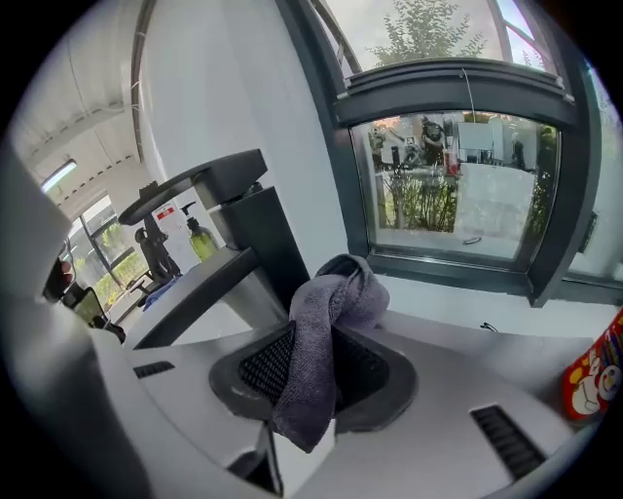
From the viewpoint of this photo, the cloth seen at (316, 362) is 3 inches away.
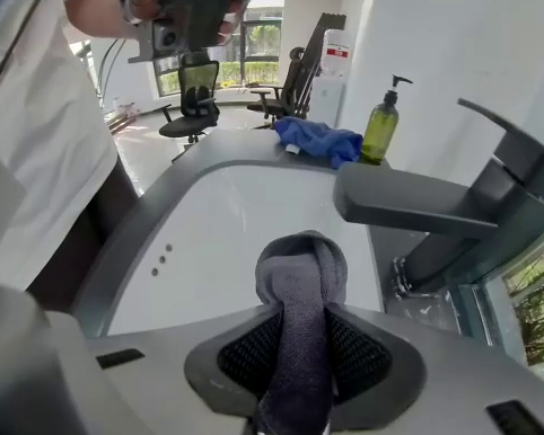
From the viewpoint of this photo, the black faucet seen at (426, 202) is 3 inches away.
